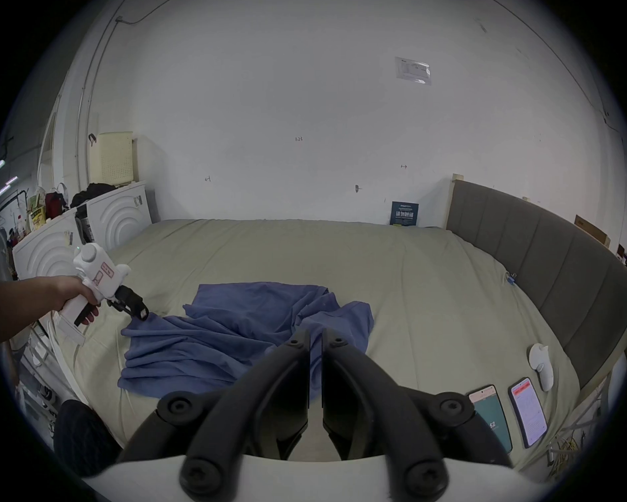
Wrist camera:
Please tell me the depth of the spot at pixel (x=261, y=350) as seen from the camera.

Around 28.7 centimeters

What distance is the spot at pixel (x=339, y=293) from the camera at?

Around 47.6 centimeters

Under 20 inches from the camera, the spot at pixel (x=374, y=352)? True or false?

True

